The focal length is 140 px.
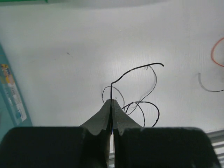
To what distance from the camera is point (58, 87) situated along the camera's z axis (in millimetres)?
343

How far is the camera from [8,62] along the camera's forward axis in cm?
30.6

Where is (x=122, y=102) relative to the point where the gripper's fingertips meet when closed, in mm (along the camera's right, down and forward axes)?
(39, 23, 207)

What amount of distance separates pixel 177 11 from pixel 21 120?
1.394 feet

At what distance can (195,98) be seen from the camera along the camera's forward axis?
1.183 ft

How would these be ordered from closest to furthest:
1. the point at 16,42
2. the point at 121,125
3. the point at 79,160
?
the point at 79,160
the point at 121,125
the point at 16,42

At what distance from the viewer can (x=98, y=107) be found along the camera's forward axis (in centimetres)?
35.6

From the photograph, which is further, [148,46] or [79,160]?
[148,46]

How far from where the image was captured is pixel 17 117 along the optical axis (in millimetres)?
261

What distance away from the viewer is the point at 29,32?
0.32 meters

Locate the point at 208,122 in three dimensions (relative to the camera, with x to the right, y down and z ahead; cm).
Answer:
(28.0, 9.8, 37.4)

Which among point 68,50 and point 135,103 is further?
point 135,103

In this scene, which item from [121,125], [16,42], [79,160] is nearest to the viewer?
[79,160]

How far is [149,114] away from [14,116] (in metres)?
0.30

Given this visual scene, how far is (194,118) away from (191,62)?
0.505ft

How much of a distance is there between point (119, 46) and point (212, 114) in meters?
0.32

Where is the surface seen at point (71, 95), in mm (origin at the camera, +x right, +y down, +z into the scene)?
(-92, 22, 348)

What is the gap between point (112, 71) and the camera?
34.2cm

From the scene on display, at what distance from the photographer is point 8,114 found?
245 millimetres

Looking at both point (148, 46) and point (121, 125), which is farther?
point (148, 46)

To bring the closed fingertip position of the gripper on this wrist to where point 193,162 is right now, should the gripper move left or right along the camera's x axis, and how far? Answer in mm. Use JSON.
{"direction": "right", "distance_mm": 20}

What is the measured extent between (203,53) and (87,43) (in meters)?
0.30

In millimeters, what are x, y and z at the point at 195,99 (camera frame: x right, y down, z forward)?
(232, 34, 361)

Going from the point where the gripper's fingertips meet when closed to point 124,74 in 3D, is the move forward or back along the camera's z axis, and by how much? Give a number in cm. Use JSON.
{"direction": "forward", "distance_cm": 19.5}

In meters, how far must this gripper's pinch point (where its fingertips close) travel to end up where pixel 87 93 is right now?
0.21

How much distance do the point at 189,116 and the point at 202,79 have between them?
0.11 m

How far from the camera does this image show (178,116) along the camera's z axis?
0.37 m
